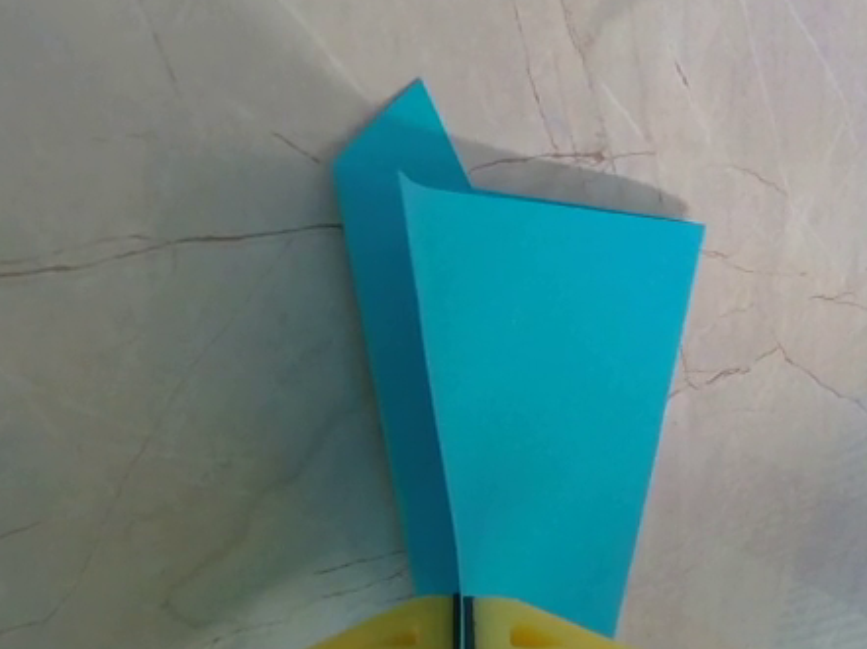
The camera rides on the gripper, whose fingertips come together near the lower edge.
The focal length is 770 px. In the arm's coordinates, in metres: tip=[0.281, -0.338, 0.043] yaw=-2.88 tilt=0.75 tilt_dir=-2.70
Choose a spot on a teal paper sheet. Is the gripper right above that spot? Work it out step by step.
Teal paper sheet: pixel (524, 318)
Where the gripper would land: (350, 556)
Offset right in the image ≈ 0.029 m
Offset up in the image ≈ 0.031 m
Image right, in the arm's axes = (cos(yaw), sin(yaw)) = (cos(-2.88), sin(-2.88)) = (-0.966, -0.259)
Image up, in the arm's axes = (-sin(yaw), cos(yaw)) = (0.259, -0.966)
Move = offset right * image right + offset up * image up = 0.029 * (-0.966, -0.259) + 0.031 * (0.259, -0.966) = (-0.020, -0.037) m
New position = tip + move = (0.281, -0.338) + (-0.020, -0.037) = (0.261, -0.375) m
Distance to move = sqrt((-0.020)^2 + (-0.037)^2) = 0.042 m
Lined up (within 0.02 m)? 0.042 >= 0.02, so no
